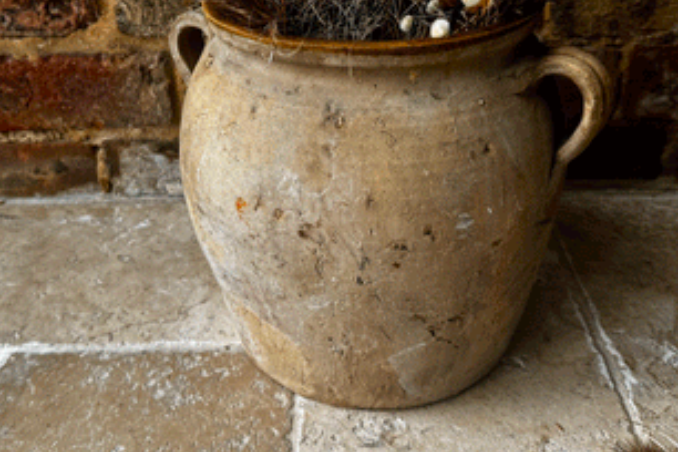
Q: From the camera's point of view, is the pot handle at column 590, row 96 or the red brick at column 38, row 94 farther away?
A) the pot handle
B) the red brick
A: B
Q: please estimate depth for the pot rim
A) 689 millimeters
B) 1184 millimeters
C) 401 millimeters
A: A
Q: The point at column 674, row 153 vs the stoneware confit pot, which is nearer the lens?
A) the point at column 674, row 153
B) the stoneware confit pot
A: B
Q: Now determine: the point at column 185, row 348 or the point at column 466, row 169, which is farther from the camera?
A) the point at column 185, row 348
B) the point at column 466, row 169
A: A
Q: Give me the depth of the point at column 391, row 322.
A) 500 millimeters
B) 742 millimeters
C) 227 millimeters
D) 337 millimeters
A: B
